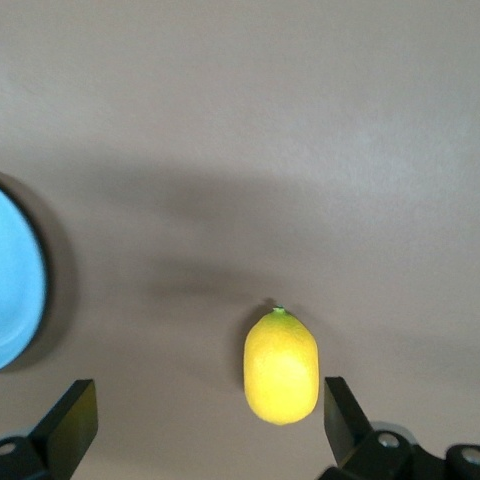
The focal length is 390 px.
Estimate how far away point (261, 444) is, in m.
0.36
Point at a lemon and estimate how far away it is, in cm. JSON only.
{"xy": [281, 352], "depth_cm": 28.1}
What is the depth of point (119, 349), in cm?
35.8
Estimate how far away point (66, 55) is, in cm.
32.2
